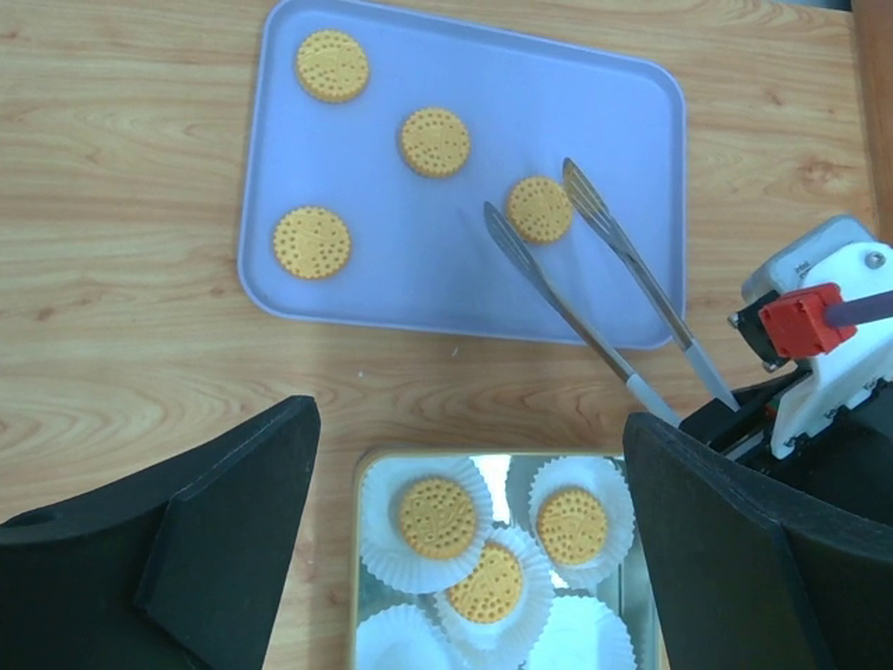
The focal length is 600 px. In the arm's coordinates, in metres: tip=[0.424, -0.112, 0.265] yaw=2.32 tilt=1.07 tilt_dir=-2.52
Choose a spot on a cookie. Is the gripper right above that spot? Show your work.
Cookie: pixel (331, 56)
Going straight down, the gripper lands at: (383, 437)
Gap right in the image ≈ -0.049 m
Gap up in the image ≈ 0.249 m
Image right, in the arm's axes = (cos(yaw), sin(yaw)) = (cos(2.32), sin(2.32)) = (-0.681, 0.732)
Image up, in the arm's axes = (-sin(yaw), cos(yaw)) = (-0.732, -0.681)
Move = gap right × image right + gap up × image up = -0.049 × (-0.681, 0.732) + 0.249 × (-0.732, -0.681) = (-0.149, -0.205) m
New position = tip + move = (0.424, -0.112) + (-0.149, -0.205) = (0.275, -0.317) m
Length of the move = √((-0.149)² + (-0.205)²) = 0.253 m
Lined up (within 0.02 m)? 0.253 ≥ 0.02, so no
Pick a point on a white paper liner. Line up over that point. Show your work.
White paper liner: pixel (413, 572)
Going straight down, the gripper lands at: (383, 437)
Gap right in the image ≈ 0.020 m
Gap up in the image ≈ -0.079 m
Image right, in the arm's axes = (cos(yaw), sin(yaw)) = (cos(2.32), sin(2.32)) = (-0.681, 0.732)
Image up, in the arm's axes = (-sin(yaw), cos(yaw)) = (-0.732, -0.681)
Move = gap right × image right + gap up × image up = 0.020 × (-0.681, 0.732) + (-0.079) × (-0.732, -0.681) = (0.044, 0.068) m
New position = tip + move = (0.424, -0.112) + (0.044, 0.068) = (0.468, -0.044) m
Length of the move = √(0.044² + 0.068²) = 0.081 m
Lined up before the move (within 0.02 m)? 0.081 ≥ 0.02, so no
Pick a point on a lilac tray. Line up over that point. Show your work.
Lilac tray: pixel (553, 101)
Going straight down, the gripper lands at: (383, 437)
Gap right in the image ≈ 0.111 m
Gap up in the image ≈ 0.247 m
Image right, in the arm's axes = (cos(yaw), sin(yaw)) = (cos(2.32), sin(2.32)) = (-0.681, 0.732)
Image up, in the arm's axes = (-sin(yaw), cos(yaw)) = (-0.732, -0.681)
Move = gap right × image right + gap up × image up = 0.111 × (-0.681, 0.732) + 0.247 × (-0.732, -0.681) = (-0.256, -0.087) m
New position = tip + move = (0.424, -0.112) + (-0.256, -0.087) = (0.168, -0.199) m
Length of the move = √((-0.256)² + (-0.087)²) = 0.270 m
Lined up before the move (within 0.02 m)? 0.270 ≥ 0.02, so no
